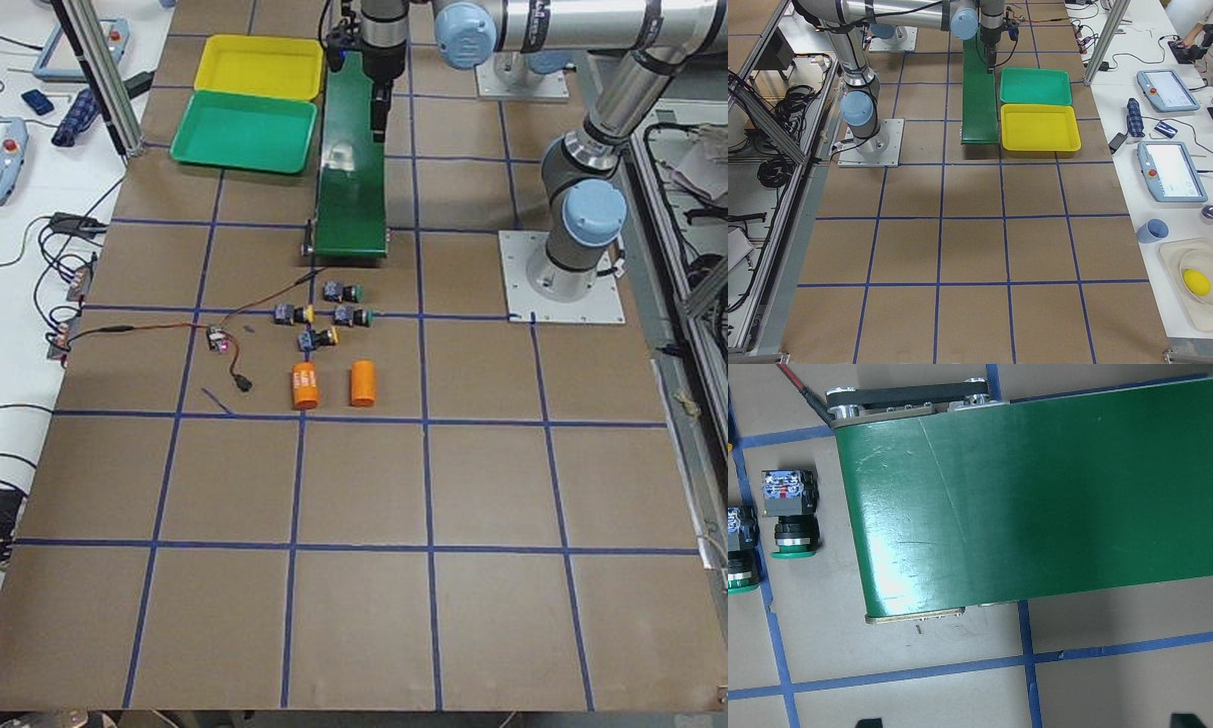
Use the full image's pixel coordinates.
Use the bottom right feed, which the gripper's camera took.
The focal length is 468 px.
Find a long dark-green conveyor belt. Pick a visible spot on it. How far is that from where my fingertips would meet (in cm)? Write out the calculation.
Where the fingertips would meet: at (1022, 726), depth ~ 16.0 cm
Long dark-green conveyor belt: at (1085, 485), depth ~ 35.6 cm
Forward = object depth - fingertip depth = 35.6 - 16.0 = 19.6 cm
Right of the fingertips ~ 6.3 cm
Down from the fingertips ~ -11.2 cm
Straight-line distance = sqrt(forward**2 + right**2 + down**2) = sqrt(19.6**2 + 6.3**2 + (-11.2)**2) = 23.4 cm
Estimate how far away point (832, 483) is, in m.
0.432
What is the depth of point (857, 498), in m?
0.361
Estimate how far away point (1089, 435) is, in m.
0.350
